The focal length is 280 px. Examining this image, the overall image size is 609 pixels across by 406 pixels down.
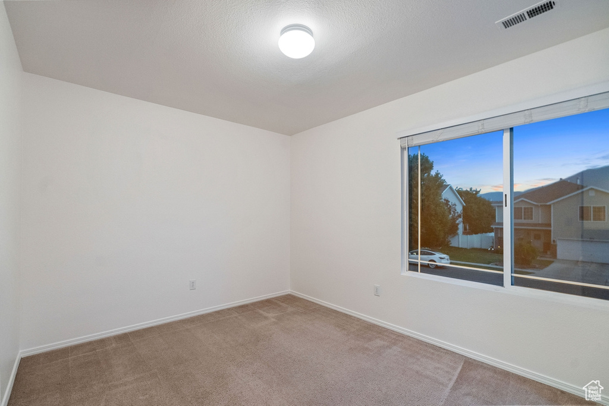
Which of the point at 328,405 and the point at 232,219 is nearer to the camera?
the point at 328,405

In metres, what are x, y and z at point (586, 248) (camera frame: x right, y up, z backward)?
(2.15, -0.35, -2.16)

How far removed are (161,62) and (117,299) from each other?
8.19ft

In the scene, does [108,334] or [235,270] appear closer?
[108,334]

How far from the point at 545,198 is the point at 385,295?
1816 millimetres

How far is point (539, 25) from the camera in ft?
6.43

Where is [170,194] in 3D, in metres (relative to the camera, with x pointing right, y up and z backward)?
(-1.66, 0.11, -3.52)

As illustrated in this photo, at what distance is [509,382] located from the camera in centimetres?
221

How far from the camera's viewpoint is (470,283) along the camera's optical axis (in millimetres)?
2699

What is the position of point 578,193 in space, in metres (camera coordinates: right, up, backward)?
(2.14, 0.07, -2.21)

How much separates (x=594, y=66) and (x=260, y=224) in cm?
388

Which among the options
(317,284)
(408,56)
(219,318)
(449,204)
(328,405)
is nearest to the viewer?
(328,405)

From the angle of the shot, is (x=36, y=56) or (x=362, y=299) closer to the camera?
(x=36, y=56)

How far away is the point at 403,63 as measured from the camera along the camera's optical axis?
8.12 ft

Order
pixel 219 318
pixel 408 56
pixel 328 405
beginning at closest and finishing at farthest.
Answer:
pixel 328 405 < pixel 408 56 < pixel 219 318

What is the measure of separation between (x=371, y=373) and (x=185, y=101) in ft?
11.2

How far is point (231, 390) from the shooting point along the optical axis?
212 centimetres

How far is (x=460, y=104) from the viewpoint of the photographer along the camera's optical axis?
2.74 metres

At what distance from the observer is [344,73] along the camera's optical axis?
2645 millimetres

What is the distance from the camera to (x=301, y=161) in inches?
181

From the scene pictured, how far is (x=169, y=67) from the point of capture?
8.37 ft

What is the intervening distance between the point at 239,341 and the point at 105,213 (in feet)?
6.51

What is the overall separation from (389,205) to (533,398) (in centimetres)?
198
